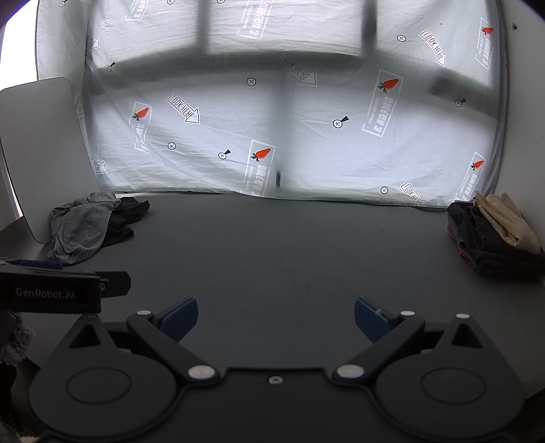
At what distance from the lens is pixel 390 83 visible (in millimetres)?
604

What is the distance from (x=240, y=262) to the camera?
0.543 meters

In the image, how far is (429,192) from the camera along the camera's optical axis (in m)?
0.827

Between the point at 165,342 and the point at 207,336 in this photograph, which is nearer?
the point at 165,342

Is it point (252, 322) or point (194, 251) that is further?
point (194, 251)

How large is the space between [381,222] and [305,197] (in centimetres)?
27.2

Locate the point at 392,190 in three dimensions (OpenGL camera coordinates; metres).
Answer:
(0.419, 0.167, -0.843)

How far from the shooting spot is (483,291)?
1.505 feet

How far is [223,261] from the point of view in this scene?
1.786 ft

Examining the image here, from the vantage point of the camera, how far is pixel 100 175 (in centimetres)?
81.9

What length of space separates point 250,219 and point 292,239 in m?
0.152

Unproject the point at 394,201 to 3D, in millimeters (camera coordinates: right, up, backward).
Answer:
(428, 126, -851)

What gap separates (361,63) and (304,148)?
33.4cm

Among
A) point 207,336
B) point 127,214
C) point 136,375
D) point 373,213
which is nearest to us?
point 136,375

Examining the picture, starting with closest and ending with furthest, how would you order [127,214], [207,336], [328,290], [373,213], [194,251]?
[207,336] < [328,290] < [194,251] < [127,214] < [373,213]

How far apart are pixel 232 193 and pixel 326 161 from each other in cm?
34.2

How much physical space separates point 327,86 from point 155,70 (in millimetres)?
575

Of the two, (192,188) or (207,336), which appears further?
(192,188)

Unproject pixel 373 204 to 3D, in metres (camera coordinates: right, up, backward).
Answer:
(0.340, 0.112, -0.848)

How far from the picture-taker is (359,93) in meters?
0.639

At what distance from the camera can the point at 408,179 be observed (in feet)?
2.652

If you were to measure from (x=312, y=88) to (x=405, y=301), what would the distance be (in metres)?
0.628

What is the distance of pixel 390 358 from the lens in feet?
0.198
